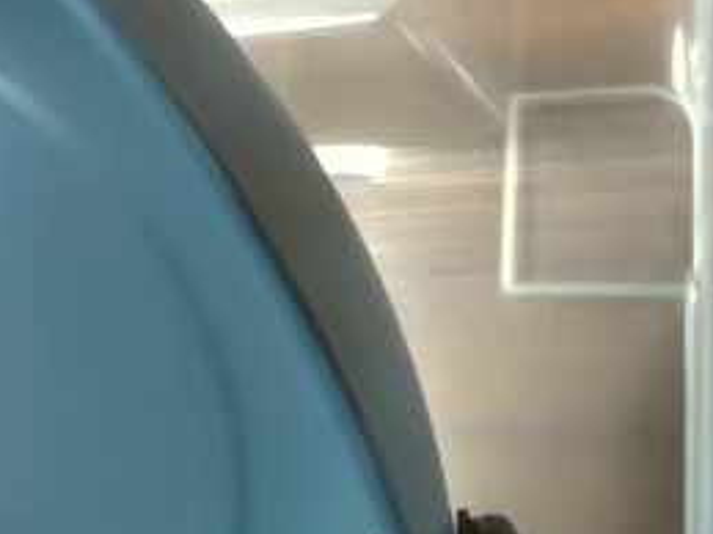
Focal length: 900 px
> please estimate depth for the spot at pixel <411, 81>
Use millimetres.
309 mm
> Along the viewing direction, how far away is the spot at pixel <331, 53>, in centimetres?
28.8 cm
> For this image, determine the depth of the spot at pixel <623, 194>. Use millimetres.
314 mm
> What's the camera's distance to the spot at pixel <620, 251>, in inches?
12.2 in
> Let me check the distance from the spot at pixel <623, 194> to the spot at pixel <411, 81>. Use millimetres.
86 mm
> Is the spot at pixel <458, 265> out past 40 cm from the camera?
no
